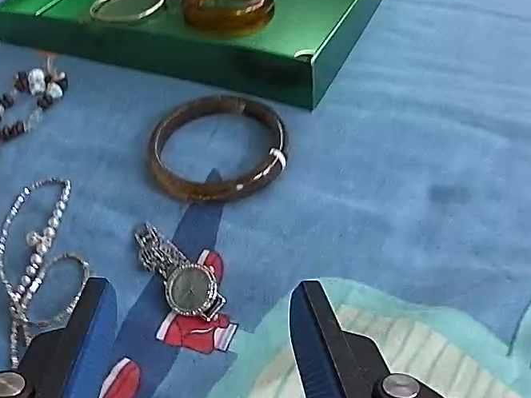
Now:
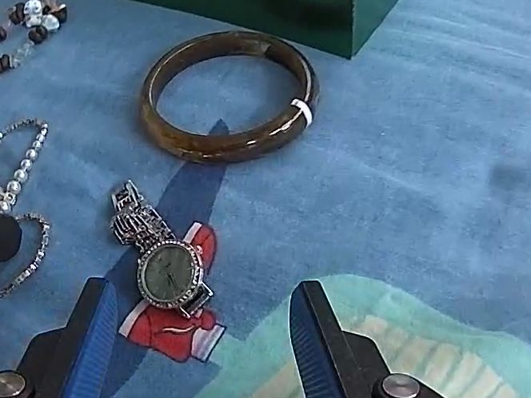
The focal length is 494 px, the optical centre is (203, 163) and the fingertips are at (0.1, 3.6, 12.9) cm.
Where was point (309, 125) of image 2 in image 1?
[284, 169]
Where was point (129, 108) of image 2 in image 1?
[138, 164]
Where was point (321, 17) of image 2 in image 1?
[286, 77]
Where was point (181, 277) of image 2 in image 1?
[200, 291]
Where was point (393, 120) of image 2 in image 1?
[349, 158]
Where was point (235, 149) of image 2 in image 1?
[228, 191]
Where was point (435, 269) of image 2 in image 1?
[389, 267]
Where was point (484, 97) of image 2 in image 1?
[421, 133]
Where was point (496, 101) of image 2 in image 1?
[431, 134]
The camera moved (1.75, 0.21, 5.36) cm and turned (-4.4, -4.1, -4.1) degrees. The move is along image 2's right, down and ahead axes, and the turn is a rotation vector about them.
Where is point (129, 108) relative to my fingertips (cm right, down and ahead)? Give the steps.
In image 1: (138, 164)
Lens distortion: small
Without the rotation = (138, 164) rotated by (4.4, 4.1, 4.1) degrees = (175, 123)
Parallax in x = 175 - 129 = 46 px
Pixels from centre = 175 - 203 = -28 px
Depth = (focal length * move right - pixels from centre * move ahead) / parallax = (494 * 1.75 - (-28) * 5.36) / 46 = (864.5 - (-150.08)) / 46 = 1014.58 / 46 = 22.1 cm
Right of the camera = (x - centre x) * depth / focal length = (129 - 203) * 22.1 / 494 = -3.3 cm
Down from the camera = (y - centre y) * depth / focal length = (108 - 163) * 22.1 / 494 = -2.5 cm
Offset = (right, down, depth) - fingertips = (-3.3, -2.5, 22.1) - (0.1, 3.6, 12.9) = (-3.4, -6.1, 9.2) cm
Between the fingers? no
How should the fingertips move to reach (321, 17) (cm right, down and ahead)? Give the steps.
In image 1: (286, 77)
Lens distortion: too large to triangulate
Depth: about 21.2 cm
Right of the camera: about 5.3 cm
Down from the camera: about -6.6 cm
Offset = (right, down, depth) - fingertips = (5.3, -6.6, 21.2) - (0.1, 3.6, 12.9) = (5.2, -10.2, 8.3) cm
Between the fingers? no
